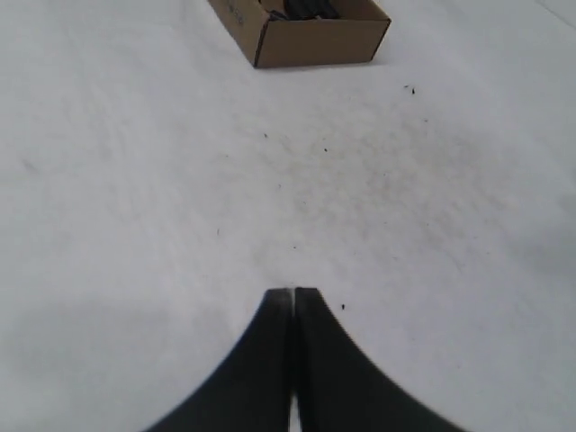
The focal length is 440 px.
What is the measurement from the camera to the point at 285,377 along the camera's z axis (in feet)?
0.279

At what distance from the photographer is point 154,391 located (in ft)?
0.648

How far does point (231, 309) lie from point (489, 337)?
156 mm

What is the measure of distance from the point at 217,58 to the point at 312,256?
20.0 cm

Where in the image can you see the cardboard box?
[315, 43]

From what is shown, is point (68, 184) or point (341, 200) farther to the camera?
point (341, 200)

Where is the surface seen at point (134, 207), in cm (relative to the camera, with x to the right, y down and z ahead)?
(-8.9, 0.6, 25.6)

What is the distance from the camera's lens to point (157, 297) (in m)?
0.224

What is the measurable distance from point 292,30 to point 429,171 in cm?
17.0

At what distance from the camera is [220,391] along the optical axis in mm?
71

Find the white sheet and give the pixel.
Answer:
(136, 180)

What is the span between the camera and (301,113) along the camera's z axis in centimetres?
35.8

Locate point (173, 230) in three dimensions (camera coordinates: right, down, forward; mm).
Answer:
(-65, 19, 252)

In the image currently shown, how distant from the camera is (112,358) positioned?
0.200 m

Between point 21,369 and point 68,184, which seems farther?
point 68,184

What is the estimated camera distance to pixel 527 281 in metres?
0.311

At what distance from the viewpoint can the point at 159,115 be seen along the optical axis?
1.020 feet

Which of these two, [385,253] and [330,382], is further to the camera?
[385,253]

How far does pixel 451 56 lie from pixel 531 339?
345 mm
